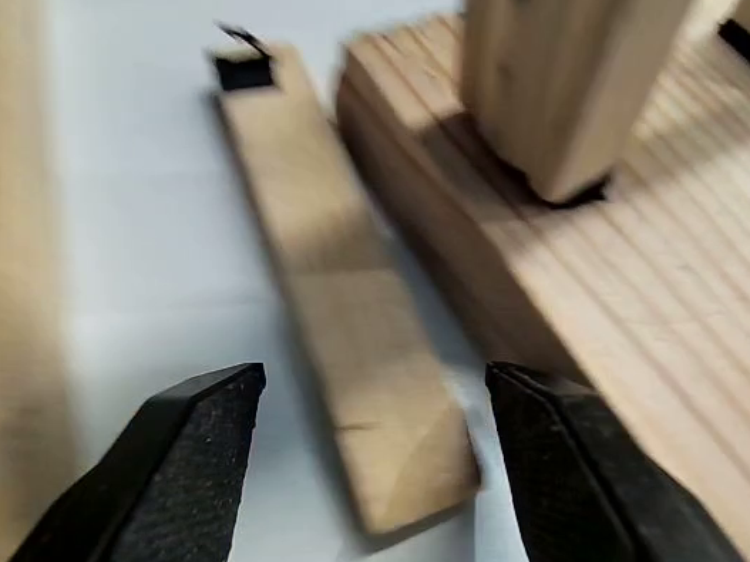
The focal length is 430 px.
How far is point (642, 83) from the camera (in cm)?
7.7
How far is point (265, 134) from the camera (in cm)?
12.8
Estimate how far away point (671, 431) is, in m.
0.09
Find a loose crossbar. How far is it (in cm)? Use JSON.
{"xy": [322, 261], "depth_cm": 11.4}
